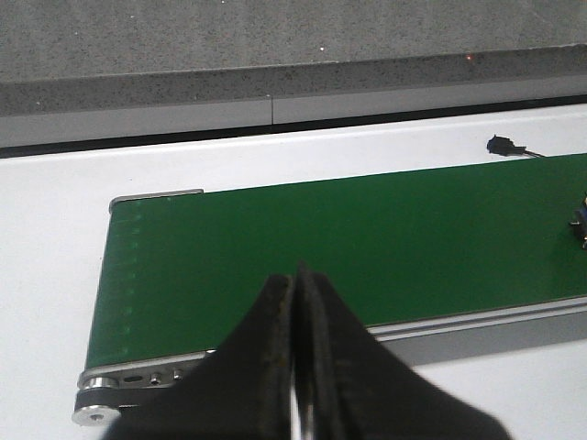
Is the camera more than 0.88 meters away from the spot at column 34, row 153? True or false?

false

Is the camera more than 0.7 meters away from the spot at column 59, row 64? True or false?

false

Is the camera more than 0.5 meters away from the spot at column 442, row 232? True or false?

false

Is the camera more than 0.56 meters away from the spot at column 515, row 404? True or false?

false

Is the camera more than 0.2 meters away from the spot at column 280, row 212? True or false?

true

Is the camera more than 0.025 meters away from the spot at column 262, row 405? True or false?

true

